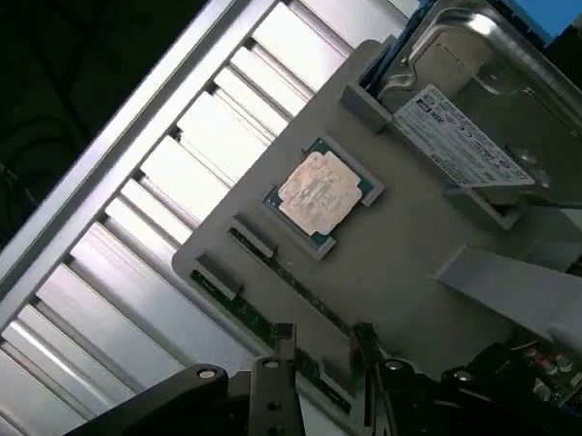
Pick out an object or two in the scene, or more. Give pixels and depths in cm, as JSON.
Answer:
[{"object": "ram", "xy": [237, 305], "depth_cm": 24.7}, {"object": "square processor", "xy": [320, 198], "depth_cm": 24.2}, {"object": "grey holder", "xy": [400, 263], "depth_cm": 25.5}, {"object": "bench", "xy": [178, 176], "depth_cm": 26.7}, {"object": "twin stick", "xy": [286, 276], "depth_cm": 25.0}]

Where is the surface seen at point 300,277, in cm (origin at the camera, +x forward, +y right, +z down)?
(25.8, 0.7, 4.0)

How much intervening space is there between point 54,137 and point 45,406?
3.197 feet

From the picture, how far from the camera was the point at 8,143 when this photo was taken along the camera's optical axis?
1072 mm

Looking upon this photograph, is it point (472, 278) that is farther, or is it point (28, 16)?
point (28, 16)

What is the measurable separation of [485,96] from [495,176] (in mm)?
59

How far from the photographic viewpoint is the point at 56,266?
10.89 inches

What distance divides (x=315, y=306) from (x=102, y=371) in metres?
0.17

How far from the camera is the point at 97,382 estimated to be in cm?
27.8

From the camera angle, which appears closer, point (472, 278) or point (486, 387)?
point (486, 387)

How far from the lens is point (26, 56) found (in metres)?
1.05

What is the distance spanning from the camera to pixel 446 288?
0.26 meters

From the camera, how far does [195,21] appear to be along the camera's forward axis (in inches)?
10.18

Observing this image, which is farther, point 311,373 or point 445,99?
point 311,373

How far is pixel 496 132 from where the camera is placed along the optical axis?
0.489 ft

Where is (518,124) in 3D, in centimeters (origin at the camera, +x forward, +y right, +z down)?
(13.5, 8.1, -3.3)

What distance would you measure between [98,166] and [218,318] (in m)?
0.14

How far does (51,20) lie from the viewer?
104.0cm
